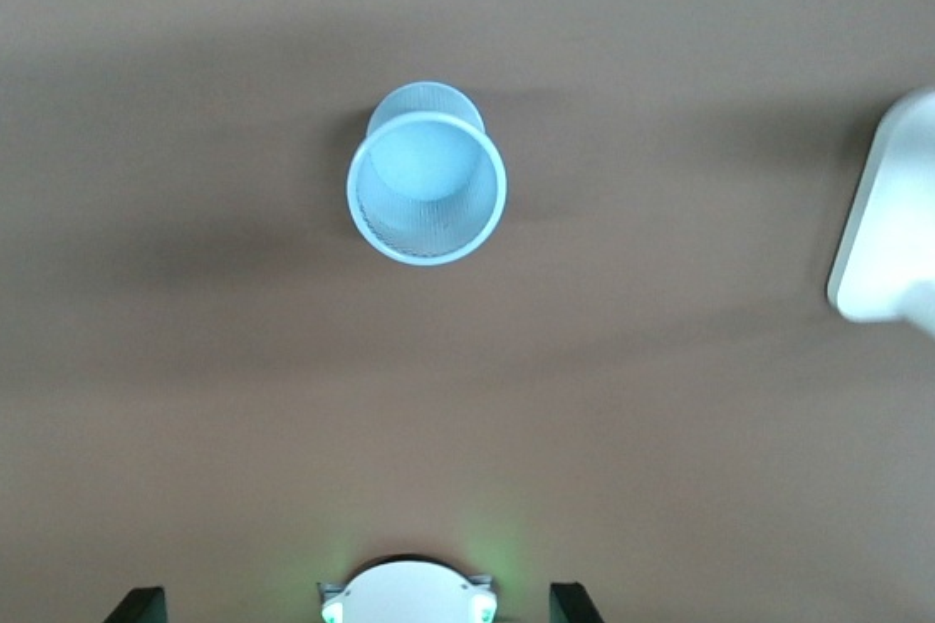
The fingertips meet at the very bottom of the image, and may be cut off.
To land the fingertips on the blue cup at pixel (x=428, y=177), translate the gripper 3.3 centimetres to the right, 15.2 centimetres up and 30.9 centimetres forward.
